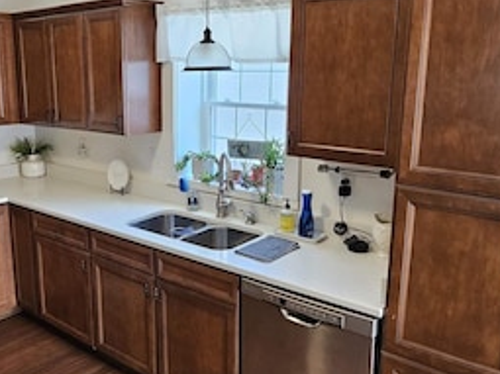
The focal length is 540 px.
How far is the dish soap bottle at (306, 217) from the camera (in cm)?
274.2
